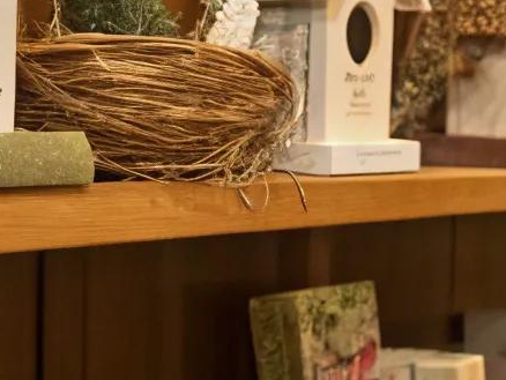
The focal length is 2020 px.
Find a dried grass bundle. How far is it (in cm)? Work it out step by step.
Location: (161, 104)
Edge pixels: (19, 79), (292, 128)
Apparent span = √((292 - 19)² + (128 - 79)²) = 277 px
True span ≈ 18.9 cm
Distance = focal length × true span / apparent span = 2020 × 18.9 / 277 = 137.8 cm
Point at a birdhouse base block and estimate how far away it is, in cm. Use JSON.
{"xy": [499, 151], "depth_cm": 199.2}
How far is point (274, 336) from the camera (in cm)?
176.5
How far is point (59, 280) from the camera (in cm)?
160.6
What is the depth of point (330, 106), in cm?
165.8
